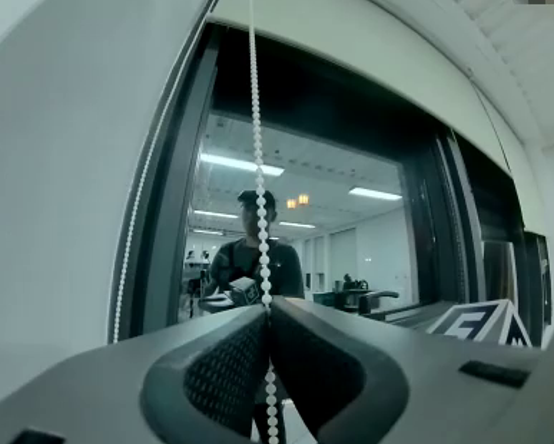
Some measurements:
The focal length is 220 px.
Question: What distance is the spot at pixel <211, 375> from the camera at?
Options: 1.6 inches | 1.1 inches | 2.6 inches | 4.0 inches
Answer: 2.6 inches

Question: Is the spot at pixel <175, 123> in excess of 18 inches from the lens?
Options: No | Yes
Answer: No

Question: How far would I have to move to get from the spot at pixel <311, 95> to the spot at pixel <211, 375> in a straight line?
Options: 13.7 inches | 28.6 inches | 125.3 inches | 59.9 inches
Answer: 28.6 inches

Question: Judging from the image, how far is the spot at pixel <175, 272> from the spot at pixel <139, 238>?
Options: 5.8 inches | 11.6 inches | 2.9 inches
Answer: 2.9 inches

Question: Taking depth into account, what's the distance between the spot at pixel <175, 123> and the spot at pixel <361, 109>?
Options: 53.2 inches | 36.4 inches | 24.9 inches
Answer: 24.9 inches

